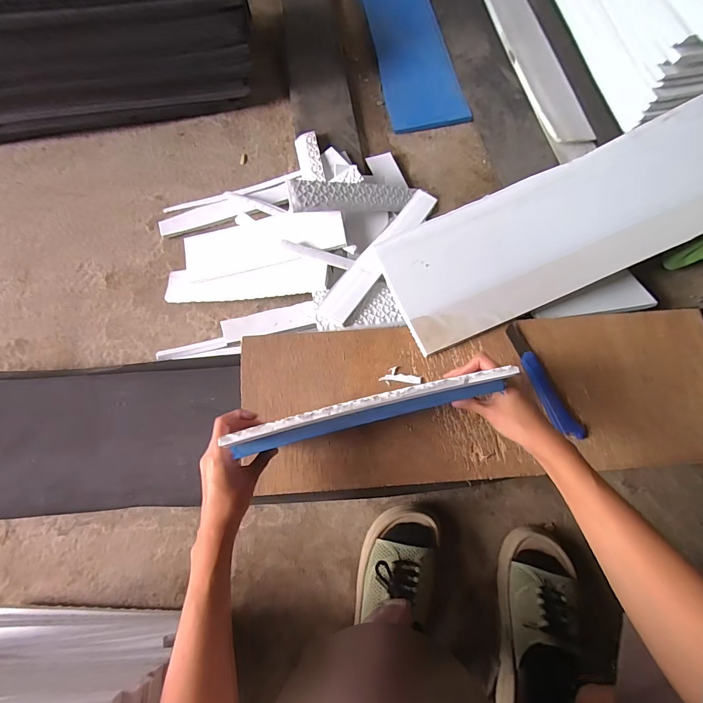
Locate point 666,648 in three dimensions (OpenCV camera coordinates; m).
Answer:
(0.233, 0.220, 0.279)

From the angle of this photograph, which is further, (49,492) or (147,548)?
(147,548)

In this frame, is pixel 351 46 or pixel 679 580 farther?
pixel 351 46

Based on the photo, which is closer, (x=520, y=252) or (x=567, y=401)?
(x=567, y=401)

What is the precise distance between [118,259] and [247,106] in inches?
16.37

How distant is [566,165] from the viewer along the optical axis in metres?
0.59

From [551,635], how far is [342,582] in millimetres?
268

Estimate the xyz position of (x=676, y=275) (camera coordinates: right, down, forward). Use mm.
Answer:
(566, -133, 656)

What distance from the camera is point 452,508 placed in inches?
21.74

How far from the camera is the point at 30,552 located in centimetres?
54.7

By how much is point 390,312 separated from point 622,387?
1.153 ft

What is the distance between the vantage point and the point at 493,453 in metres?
0.52

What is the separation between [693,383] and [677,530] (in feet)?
0.73

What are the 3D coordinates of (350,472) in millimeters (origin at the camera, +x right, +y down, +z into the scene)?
(-1, 164, 507)

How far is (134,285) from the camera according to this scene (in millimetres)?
673

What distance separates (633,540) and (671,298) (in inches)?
21.99

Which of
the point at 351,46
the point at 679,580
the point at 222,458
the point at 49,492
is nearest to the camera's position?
the point at 679,580

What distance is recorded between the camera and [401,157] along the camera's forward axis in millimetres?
764

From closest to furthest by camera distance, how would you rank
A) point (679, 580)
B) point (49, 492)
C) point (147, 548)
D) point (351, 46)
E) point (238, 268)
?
point (679, 580), point (49, 492), point (147, 548), point (238, 268), point (351, 46)

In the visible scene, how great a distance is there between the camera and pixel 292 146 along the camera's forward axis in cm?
75.9

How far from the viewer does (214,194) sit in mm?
726

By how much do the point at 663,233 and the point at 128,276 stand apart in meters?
0.89

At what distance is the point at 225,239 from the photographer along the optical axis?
2.167 ft
